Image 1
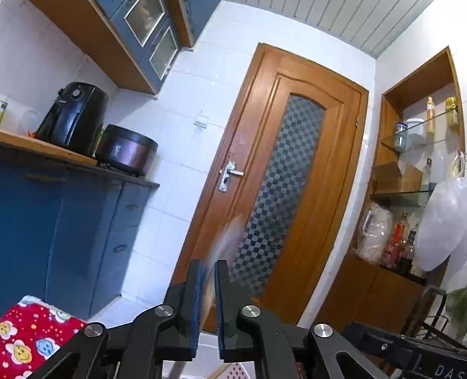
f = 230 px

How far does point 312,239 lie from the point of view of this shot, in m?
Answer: 1.32m
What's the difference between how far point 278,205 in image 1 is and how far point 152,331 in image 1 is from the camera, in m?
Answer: 1.26m
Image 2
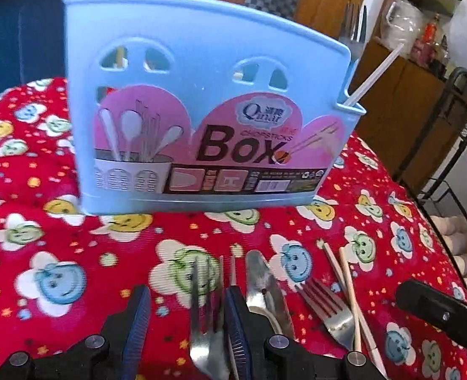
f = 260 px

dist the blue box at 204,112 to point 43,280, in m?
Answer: 0.12m
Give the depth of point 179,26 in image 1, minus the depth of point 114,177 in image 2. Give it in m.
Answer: 0.98m
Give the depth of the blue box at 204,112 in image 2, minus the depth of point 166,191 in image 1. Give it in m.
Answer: -1.19m
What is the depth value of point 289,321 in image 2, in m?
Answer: 0.13m
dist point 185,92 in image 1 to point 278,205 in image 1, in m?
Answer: 0.90m
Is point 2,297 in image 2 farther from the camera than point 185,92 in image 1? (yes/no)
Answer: no
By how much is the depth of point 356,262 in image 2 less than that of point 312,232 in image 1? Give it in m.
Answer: 1.13m
